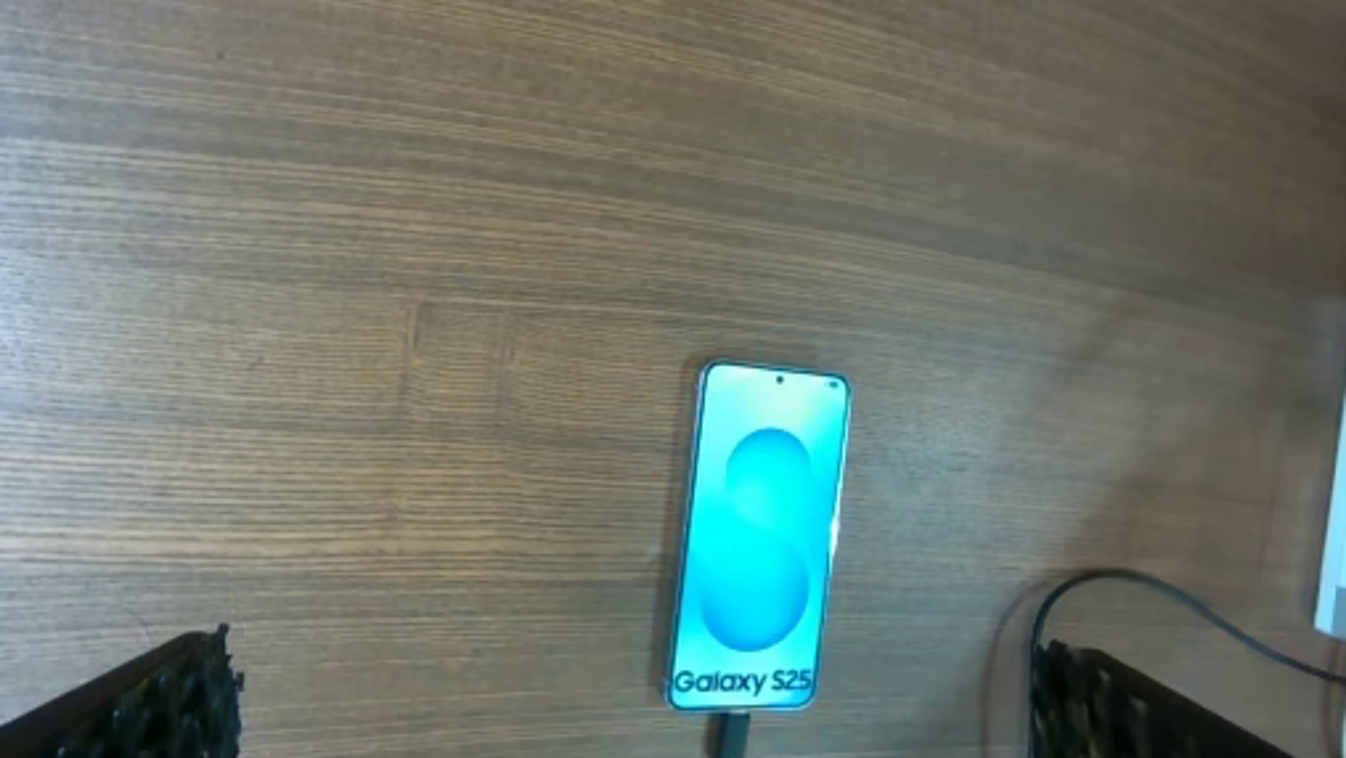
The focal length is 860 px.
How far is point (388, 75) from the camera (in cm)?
31.3
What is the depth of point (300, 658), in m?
0.310
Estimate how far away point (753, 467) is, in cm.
36.2
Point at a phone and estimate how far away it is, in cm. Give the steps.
Pixel: (772, 406)
Edge pixels: (741, 705), (777, 367)
Span in the image = sqrt((777 - 741)**2 + (705 - 367)**2) = 340 px
Actual span ~ 14.4 cm
Depth = focal length * actual span / span in the image = 860 * 14.4 / 340 = 36.4 cm
